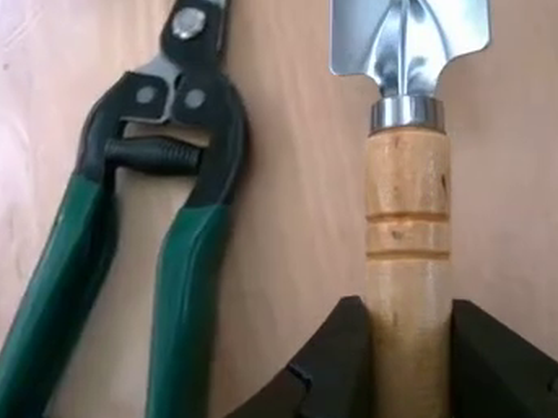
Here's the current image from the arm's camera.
Of the shears near column 184, row 306 and the trowel near column 407, row 189, is the latter farther from the camera? Return JSON. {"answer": false}
Find the real distance, not the image one, between the shears near column 184, row 306 and the trowel near column 407, row 189. Report lengths in cm. Return JSON. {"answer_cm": 6.0}
From where this photo was taken, how far away is the surface at column 56, row 412? Report lengths in cm. Return JSON. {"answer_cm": 14.1}
How far is the surface at column 529, row 313 from me, looking through this camera? Report lengths in cm. Return JSON. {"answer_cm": 10.7}
Need depth of the surface at column 306, row 262 from the camera. Report lengths in cm. Return JSON. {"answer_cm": 12.7}
Farther one, the surface at column 557, row 88 or the surface at column 130, row 404? Return JSON. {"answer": "surface at column 130, row 404"}
